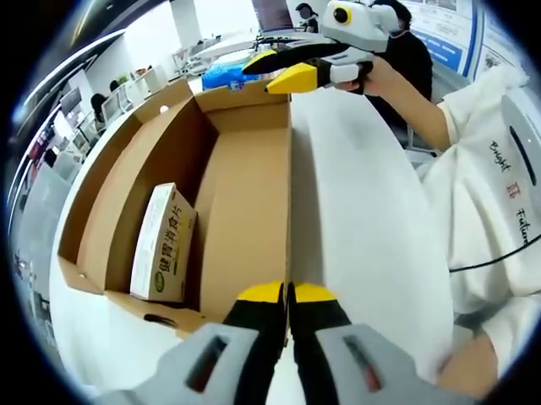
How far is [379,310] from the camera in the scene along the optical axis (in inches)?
5.53

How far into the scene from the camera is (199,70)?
6.505ft

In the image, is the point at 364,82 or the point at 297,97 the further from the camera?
the point at 297,97

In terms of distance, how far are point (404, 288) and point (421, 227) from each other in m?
0.085

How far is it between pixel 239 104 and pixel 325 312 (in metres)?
0.282

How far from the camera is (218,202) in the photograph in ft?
0.706

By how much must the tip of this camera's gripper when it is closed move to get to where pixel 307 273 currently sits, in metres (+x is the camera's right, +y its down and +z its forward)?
(0.027, 0.019, 0.046)

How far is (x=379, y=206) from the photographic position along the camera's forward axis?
0.201 metres

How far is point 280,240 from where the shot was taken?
0.184m

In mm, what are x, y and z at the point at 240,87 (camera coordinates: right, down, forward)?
(-64, -174, 216)

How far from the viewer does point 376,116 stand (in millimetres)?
305

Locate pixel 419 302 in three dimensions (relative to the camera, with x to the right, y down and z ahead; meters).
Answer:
(0.155, 0.111, 0.135)

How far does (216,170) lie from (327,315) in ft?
0.762

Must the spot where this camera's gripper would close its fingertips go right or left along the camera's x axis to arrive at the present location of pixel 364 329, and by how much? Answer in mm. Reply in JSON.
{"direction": "right", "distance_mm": 35}

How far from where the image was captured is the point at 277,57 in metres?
0.156

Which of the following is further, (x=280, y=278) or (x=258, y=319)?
(x=280, y=278)

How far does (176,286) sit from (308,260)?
0.141 m

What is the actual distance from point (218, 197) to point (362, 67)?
235mm

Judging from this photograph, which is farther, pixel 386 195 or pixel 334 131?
pixel 334 131

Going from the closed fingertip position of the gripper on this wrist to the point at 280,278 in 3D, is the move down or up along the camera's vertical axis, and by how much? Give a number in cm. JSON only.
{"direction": "down", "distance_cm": 2.2}

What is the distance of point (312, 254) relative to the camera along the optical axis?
0.180 metres

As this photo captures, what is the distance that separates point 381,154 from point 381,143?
3.2 centimetres

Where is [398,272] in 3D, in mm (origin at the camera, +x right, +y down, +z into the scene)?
(128, 76, 158)

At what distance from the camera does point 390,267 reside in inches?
6.39

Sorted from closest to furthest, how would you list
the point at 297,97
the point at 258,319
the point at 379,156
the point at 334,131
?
the point at 258,319 → the point at 379,156 → the point at 334,131 → the point at 297,97

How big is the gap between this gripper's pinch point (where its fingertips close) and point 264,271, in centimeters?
5.0

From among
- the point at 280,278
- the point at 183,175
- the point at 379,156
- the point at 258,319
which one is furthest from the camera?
the point at 379,156
